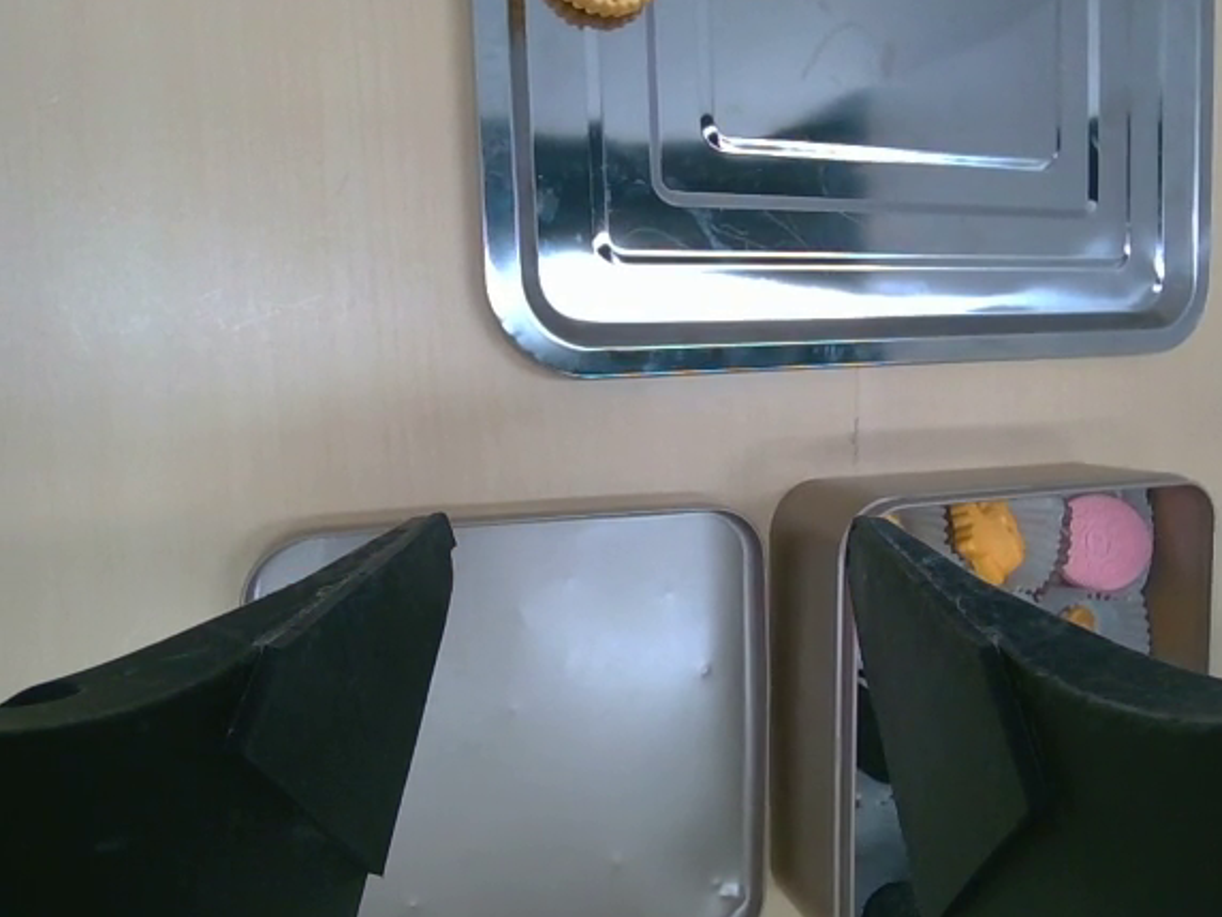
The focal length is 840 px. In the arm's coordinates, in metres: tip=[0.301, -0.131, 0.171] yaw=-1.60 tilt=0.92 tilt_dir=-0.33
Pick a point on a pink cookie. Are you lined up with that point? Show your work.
Pink cookie: pixel (1107, 539)
Going straight down, the gripper lands at: (504, 479)
Error right in the picture ~ 0.263 m
Error up in the picture ~ -0.034 m
Picture right, in the arm's axes = (cos(yaw), sin(yaw)) = (cos(-1.60), sin(-1.60)) = (-0.029, -1.000)
Picture up, in the arm's axes = (-sin(yaw), cos(yaw)) = (1.000, -0.029)
Move = error right * picture right + error up * picture up = 0.263 * (-0.029, -1.000) + (-0.034) * (1.000, -0.029) = (-0.042, -0.262) m
Goal = tip + move = (0.301, -0.131) + (-0.042, -0.262) = (0.259, -0.393) m
Length of the move = sqrt((-0.042)**2 + (-0.262)**2) = 0.265 m
Lined up (within 0.02 m)? 0.265 >= 0.02, so no
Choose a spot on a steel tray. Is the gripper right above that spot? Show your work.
Steel tray: pixel (847, 313)
Going straight down, the gripper lands at: (504, 479)
Error right in the picture ~ 0.139 m
Error up in the picture ~ 0.064 m
Picture right, in the arm's axes = (cos(yaw), sin(yaw)) = (cos(-1.60), sin(-1.60)) = (-0.029, -1.000)
Picture up, in the arm's axes = (-sin(yaw), cos(yaw)) = (1.000, -0.029)
Move = error right * picture right + error up * picture up = 0.139 * (-0.029, -1.000) + 0.064 * (1.000, -0.029) = (0.060, -0.141) m
Goal = tip + move = (0.301, -0.131) + (0.060, -0.141) = (0.361, -0.272) m
Length of the move = sqrt(0.060**2 + (-0.141)**2) = 0.153 m
Lined up (within 0.02 m)? 0.153 >= 0.02, so no
